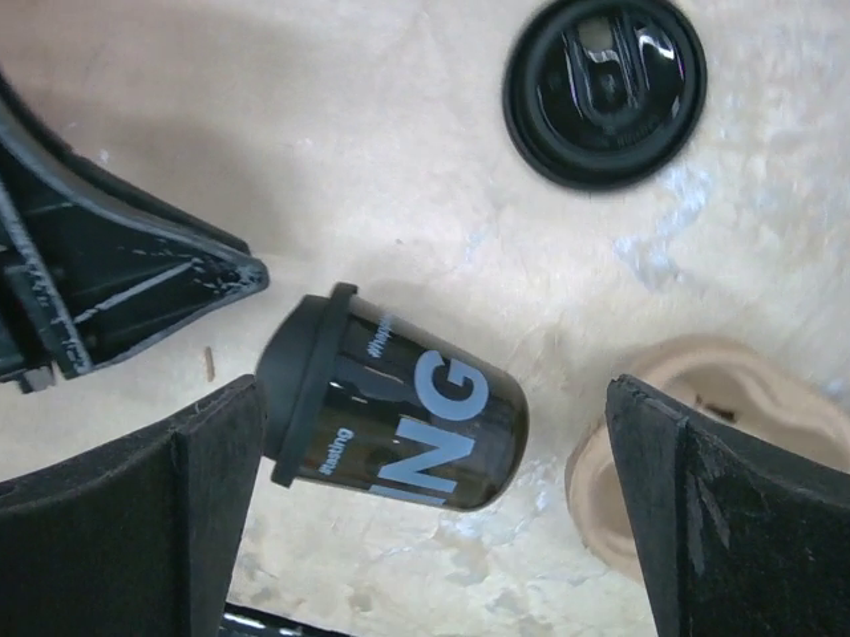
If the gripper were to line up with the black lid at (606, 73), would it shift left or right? Right.
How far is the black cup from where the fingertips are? ~6.5cm.
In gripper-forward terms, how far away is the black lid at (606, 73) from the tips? ~15.5cm.
